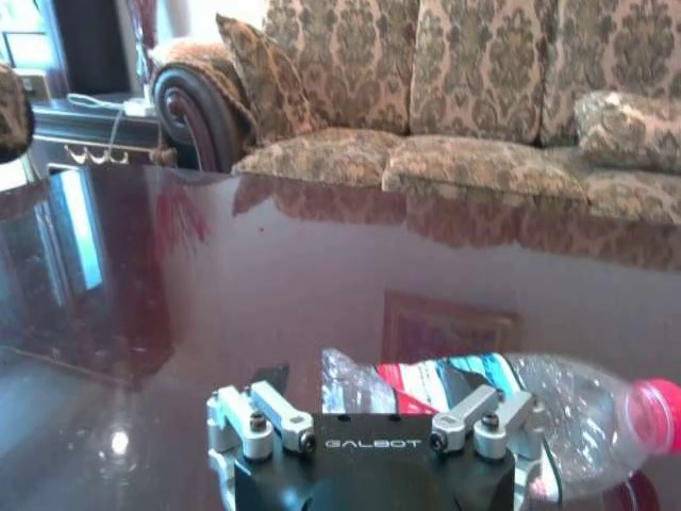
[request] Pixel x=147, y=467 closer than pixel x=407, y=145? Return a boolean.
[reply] true
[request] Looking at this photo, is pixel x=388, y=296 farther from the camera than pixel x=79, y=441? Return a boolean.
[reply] true
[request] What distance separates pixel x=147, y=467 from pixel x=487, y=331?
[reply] 32.0 centimetres
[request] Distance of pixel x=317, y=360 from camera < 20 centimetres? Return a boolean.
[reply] false
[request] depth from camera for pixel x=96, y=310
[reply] 38.4 centimetres
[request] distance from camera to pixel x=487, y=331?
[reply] 36.5 centimetres
